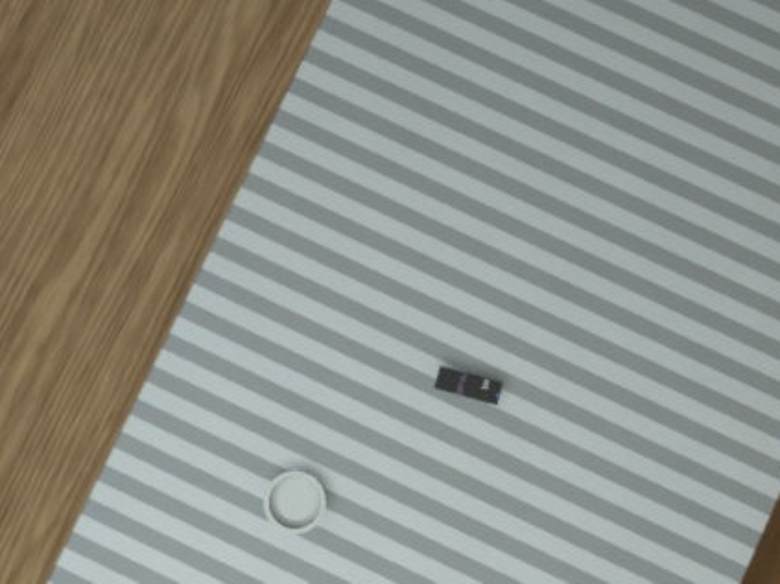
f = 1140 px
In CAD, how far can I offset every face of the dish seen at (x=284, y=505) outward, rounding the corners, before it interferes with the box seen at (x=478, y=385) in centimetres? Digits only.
13.6
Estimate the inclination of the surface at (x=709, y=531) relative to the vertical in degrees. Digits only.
90
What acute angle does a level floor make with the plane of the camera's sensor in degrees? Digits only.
4
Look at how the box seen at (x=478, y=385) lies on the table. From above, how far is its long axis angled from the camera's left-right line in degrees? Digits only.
15
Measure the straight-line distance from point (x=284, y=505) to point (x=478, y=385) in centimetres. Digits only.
21.1
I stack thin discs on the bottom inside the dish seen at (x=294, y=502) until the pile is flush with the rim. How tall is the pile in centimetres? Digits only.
1.0
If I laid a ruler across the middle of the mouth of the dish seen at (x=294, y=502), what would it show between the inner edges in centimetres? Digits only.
4.8
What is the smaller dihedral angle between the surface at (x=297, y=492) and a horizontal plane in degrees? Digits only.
1
